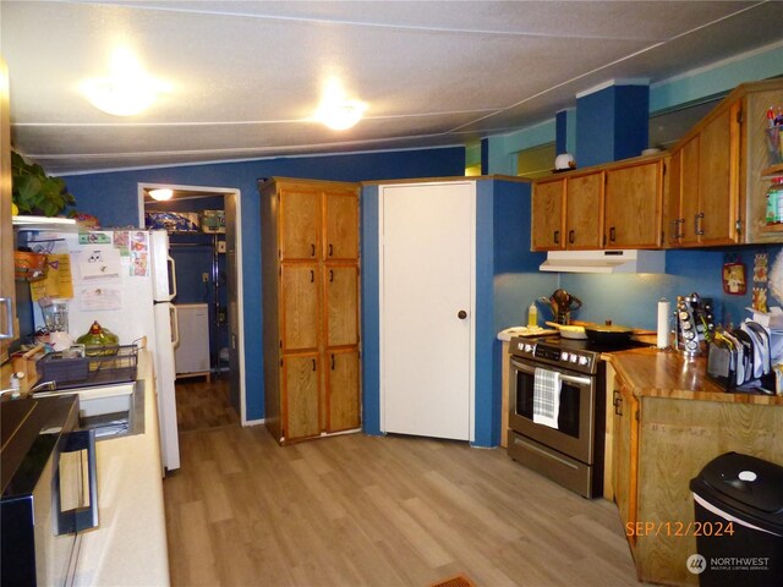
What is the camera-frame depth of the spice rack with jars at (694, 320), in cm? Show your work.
Edges: (694, 292), (694, 356)
True size across the line of sight ~ 37.7 cm
Size in the image = 356 - 292 = 64 px
Focal length ~ 490 px
Depth = focal length * true size / size in the image = 490 * 37.7 / 64 = 288.6 cm
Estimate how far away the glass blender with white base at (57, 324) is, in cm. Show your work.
Edges: (53, 298), (58, 351)
True size across the line of sight ~ 32.9 cm
Size in the image = sqrt((58 - 53)**2 + (351 - 298)**2) = 53 px
Depth = focal length * true size / size in the image = 490 * 32.9 / 53 = 304.2 cm
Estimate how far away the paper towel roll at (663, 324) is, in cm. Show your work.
Edges: (663, 299), (663, 349)
True size across the line of sight ~ 30.7 cm
Size in the image = 349 - 299 = 50 px
Depth = focal length * true size / size in the image = 490 * 30.7 / 50 = 300.9 cm
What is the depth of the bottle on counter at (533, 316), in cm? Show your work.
Edges: (533, 302), (532, 327)
True size across the line of sight ~ 20.8 cm
Size in the image = sqrt((533 - 532)**2 + (327 - 302)**2) = 25 px
Depth = focal length * true size / size in the image = 490 * 20.8 / 25 = 407.7 cm
